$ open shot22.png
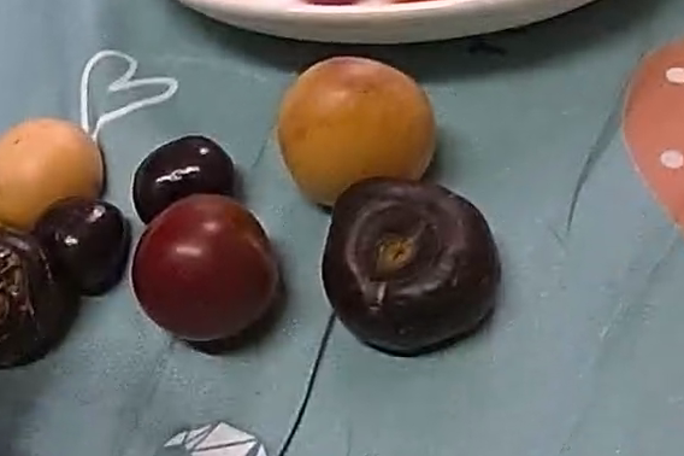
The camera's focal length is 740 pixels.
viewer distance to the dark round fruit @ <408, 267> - 18.2cm
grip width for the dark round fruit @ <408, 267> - 4.6cm
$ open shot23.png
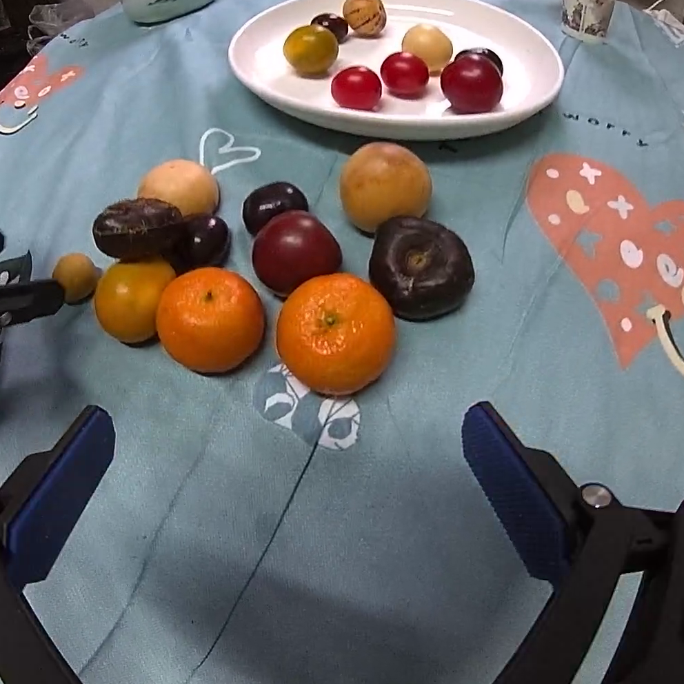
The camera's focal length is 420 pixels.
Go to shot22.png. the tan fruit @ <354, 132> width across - 4.4cm
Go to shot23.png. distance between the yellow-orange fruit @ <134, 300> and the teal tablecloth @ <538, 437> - 18.0cm
